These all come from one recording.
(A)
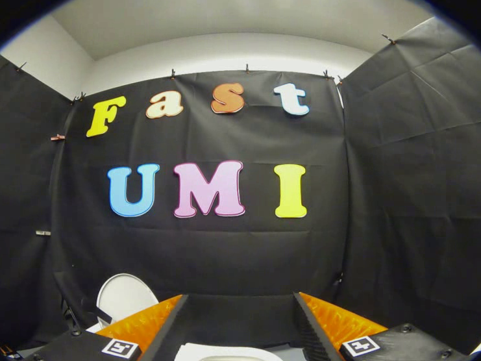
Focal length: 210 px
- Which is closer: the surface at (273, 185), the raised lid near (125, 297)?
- the raised lid near (125, 297)
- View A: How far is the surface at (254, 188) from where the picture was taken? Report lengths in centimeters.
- 108 centimetres
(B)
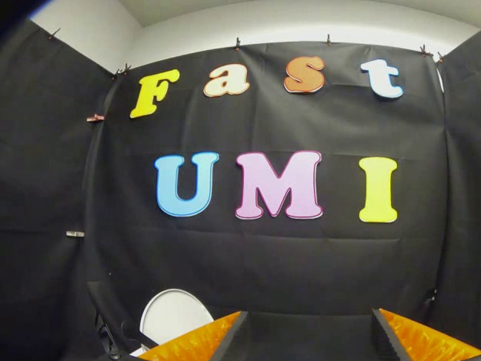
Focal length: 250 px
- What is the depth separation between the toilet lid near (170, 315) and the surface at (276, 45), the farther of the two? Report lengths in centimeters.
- 71 centimetres
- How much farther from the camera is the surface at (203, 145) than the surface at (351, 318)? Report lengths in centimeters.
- 34 centimetres
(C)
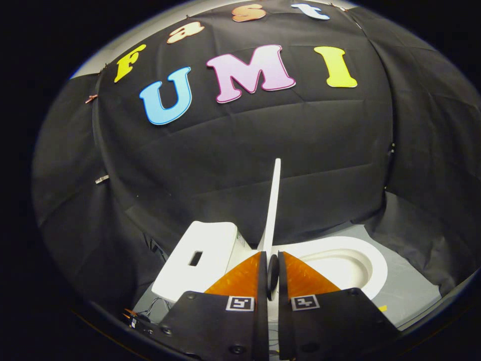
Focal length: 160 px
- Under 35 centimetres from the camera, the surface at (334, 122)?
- no
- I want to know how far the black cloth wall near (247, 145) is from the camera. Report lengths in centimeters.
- 73 centimetres
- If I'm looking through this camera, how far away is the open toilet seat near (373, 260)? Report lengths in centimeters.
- 33 centimetres
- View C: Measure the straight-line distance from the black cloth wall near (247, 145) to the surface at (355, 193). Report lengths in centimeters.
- 66 centimetres
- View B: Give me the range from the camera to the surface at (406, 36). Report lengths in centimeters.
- 107 centimetres
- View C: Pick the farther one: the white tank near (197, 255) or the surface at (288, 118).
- the surface at (288, 118)
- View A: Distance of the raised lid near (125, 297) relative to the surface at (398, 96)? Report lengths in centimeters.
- 141 centimetres
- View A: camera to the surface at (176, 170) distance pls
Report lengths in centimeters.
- 110 centimetres
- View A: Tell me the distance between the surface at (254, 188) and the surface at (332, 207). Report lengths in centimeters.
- 44 centimetres
